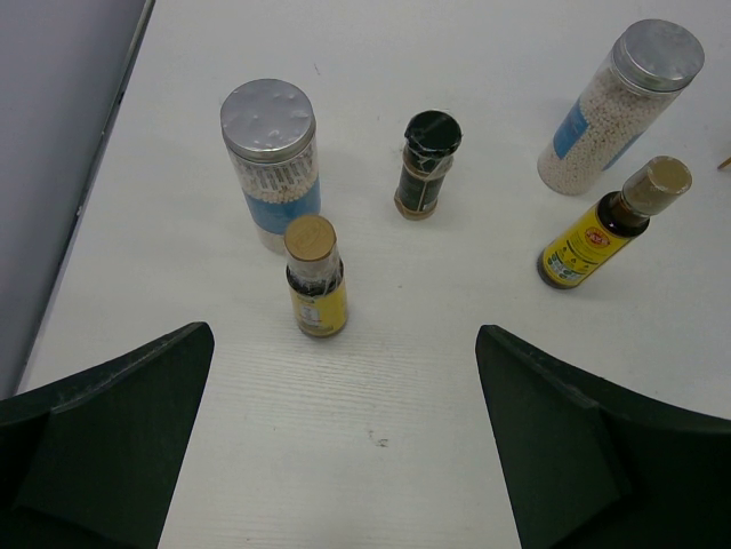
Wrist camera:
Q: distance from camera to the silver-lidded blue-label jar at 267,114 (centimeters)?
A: About 26.8 cm from the camera.
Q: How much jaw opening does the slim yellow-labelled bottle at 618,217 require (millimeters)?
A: Best guess: 33 mm.
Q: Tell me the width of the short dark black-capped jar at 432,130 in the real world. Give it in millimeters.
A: It measures about 35 mm.
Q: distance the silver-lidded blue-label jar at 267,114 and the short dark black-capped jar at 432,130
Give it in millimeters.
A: It's about 119 mm.
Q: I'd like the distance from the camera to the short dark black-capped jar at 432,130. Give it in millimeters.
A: I'd estimate 320 mm.
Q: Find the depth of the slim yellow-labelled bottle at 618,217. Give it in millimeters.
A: 295 mm.
